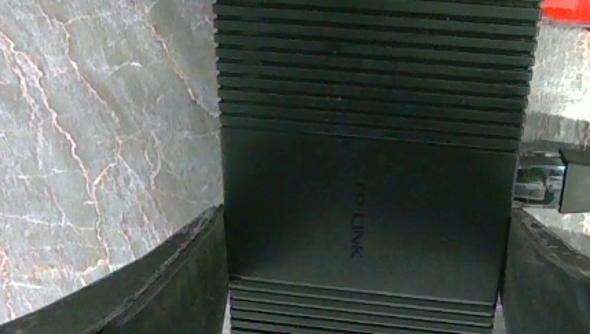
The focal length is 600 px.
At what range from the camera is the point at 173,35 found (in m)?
0.155

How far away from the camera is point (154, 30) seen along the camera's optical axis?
15.6cm

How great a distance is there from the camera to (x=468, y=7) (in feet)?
0.355

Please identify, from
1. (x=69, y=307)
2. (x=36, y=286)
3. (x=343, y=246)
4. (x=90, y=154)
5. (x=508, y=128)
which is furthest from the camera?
(x=36, y=286)

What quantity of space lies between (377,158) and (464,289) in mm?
38

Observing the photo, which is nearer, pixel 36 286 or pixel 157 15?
pixel 157 15

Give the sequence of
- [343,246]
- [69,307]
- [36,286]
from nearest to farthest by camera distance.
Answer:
[69,307] → [343,246] → [36,286]

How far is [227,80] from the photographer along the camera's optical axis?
4.98 inches

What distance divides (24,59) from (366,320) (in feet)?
0.372

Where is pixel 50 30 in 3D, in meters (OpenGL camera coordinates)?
(-0.063, 0.036, -0.163)

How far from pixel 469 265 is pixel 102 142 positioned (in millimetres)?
105

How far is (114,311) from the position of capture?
3.48 inches

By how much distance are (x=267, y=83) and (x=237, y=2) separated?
0.056 ft

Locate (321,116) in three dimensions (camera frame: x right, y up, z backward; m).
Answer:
(0.006, 0.011, -0.125)

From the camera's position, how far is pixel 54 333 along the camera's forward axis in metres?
0.080

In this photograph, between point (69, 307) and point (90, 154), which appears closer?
point (69, 307)

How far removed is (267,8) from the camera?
0.118 metres

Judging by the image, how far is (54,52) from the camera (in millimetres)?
165

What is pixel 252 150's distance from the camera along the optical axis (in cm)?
13.3

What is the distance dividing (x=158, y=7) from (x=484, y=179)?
0.091m

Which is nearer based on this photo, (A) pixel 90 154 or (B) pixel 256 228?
(B) pixel 256 228

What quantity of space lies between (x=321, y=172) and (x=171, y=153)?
5.5cm

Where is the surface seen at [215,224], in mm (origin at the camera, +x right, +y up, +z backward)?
(-17, -12, -133)
